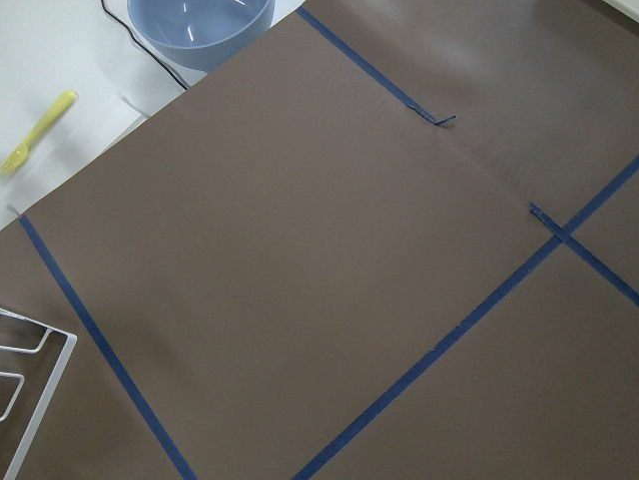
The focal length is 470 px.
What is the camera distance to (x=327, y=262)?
17.96 inches

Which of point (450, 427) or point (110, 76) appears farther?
point (110, 76)

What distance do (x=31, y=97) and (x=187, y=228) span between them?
40.6 centimetres

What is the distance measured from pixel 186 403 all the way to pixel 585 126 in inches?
18.74

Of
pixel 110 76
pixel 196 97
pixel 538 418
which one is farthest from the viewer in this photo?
pixel 110 76

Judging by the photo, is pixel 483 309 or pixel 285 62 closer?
pixel 483 309

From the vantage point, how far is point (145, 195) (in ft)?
1.652

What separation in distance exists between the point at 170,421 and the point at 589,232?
42.6 centimetres

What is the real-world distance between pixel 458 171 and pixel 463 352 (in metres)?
0.179

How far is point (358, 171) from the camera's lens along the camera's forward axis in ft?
1.591

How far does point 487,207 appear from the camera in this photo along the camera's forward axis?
457 mm

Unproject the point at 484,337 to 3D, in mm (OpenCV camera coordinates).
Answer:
(148, 87, 417)

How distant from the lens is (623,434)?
380mm

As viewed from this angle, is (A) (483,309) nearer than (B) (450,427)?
No

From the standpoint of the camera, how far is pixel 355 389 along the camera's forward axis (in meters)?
0.415

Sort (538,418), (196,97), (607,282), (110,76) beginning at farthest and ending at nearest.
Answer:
(110,76), (196,97), (607,282), (538,418)

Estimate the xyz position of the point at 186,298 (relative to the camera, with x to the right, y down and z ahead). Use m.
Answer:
(-0.131, 0.057, 0.460)

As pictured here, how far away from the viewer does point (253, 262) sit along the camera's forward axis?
465 mm

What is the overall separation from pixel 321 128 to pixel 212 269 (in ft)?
0.621

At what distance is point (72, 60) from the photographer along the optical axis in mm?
704

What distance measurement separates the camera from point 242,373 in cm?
43.0

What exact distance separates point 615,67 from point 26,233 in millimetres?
656

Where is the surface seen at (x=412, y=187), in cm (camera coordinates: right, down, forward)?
(9.4, -5.3, 47.2)
